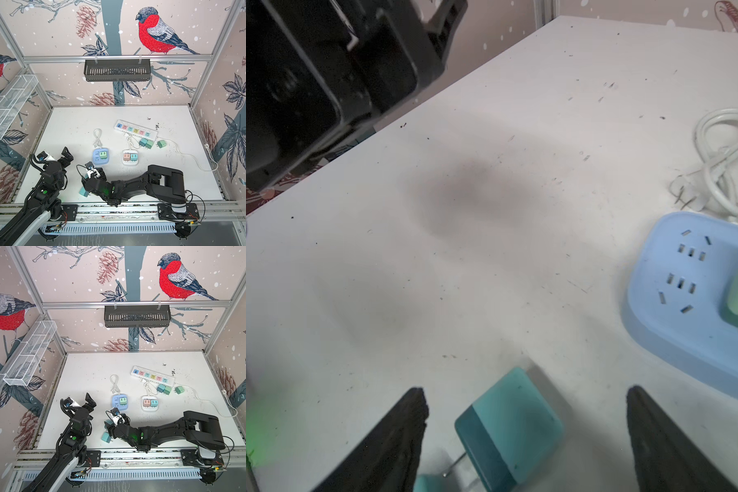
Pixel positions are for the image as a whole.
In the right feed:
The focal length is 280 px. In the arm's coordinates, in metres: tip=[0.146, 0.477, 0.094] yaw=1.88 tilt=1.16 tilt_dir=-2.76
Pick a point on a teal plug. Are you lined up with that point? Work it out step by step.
Teal plug: at (508, 429)
Spot straight below the gripper: (541, 426)
Offset right in the image ≈ -0.017 m
Offset up in the image ≈ -0.002 m
Image right, in the arm's axes = (cos(yaw), sin(yaw)) = (cos(1.88), sin(1.88)) = (-0.304, 0.953)
Image up, in the arm's axes = (-sin(yaw), cos(yaw)) = (-0.953, -0.304)
Move = offset right × image right + offset up × image up = -0.017 × (-0.304, 0.953) + (-0.002) × (-0.953, -0.304) = (0.007, -0.016) m
Goal = tip + move = (0.146, 0.477) + (0.007, -0.016) = (0.153, 0.461) m
Length of the move = √(0.007² + (-0.016)²) = 0.017 m
Lined up (within 0.02 m)? 0.017 < 0.02, so yes
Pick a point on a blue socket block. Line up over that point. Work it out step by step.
Blue socket block: at (683, 298)
Spot straight below the gripper: (541, 426)
Offset right in the image ≈ 0.088 m
Offset up in the image ≈ 0.057 m
Image right, in the arm's axes = (cos(yaw), sin(yaw)) = (cos(1.88), sin(1.88)) = (-0.304, 0.953)
Image up, in the arm's axes = (-sin(yaw), cos(yaw)) = (-0.953, -0.304)
Move = offset right × image right + offset up × image up = 0.088 × (-0.304, 0.953) + 0.057 × (-0.953, -0.304) = (-0.081, 0.067) m
Goal = tip + move = (0.146, 0.477) + (-0.081, 0.067) = (0.065, 0.544) m
Length of the move = √((-0.081)² + 0.067²) = 0.105 m
Lined up to begin with (within 0.02 m)? 0.105 ≥ 0.02, so no
